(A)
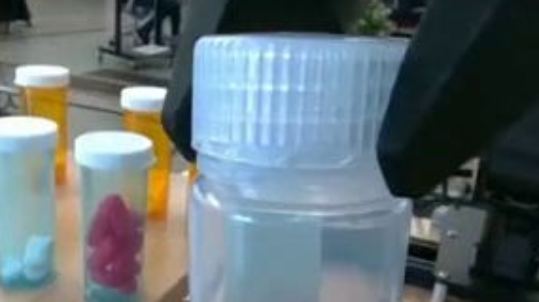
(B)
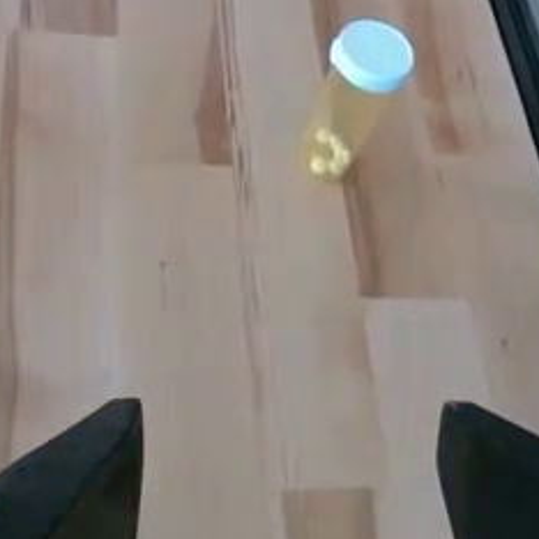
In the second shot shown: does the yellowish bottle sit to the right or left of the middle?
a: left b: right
b: right
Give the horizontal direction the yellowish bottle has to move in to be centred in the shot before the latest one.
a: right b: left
a: right
